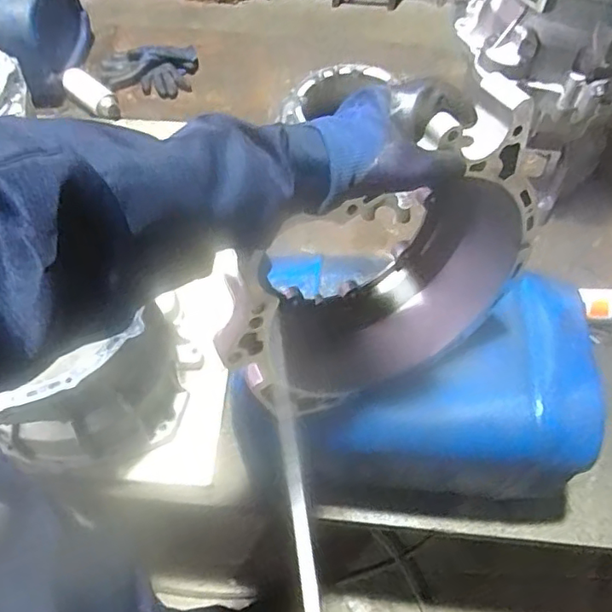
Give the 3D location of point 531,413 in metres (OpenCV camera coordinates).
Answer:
(0.259, 0.124, 0.672)

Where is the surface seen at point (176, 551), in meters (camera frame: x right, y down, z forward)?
(-0.191, 0.359, 0.859)

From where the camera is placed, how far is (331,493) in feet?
2.41

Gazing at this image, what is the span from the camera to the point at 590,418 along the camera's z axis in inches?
26.89

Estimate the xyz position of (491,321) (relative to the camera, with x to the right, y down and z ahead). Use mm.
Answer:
(236, 20, 746)

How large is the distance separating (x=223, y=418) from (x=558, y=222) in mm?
728

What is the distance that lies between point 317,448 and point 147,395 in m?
0.31

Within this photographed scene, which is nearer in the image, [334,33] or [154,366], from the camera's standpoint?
[154,366]

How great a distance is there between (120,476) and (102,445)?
5.4cm

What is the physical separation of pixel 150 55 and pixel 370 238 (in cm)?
69.6

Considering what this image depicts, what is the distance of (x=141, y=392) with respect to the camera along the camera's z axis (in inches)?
33.76

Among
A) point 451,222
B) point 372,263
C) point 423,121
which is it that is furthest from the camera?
point 372,263

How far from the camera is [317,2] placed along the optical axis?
224.6 cm

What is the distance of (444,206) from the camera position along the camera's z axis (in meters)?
0.67

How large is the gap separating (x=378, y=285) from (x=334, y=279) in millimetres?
69

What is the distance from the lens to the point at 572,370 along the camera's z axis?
701 mm

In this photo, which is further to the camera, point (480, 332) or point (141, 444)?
point (141, 444)

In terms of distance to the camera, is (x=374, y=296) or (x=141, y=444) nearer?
(x=374, y=296)

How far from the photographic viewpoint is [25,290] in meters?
0.26

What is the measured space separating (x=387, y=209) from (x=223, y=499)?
0.61 metres

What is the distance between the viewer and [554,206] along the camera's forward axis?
1.12m

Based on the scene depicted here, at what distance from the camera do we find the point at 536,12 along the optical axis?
2.837ft

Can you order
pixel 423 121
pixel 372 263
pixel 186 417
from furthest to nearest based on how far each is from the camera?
1. pixel 186 417
2. pixel 372 263
3. pixel 423 121
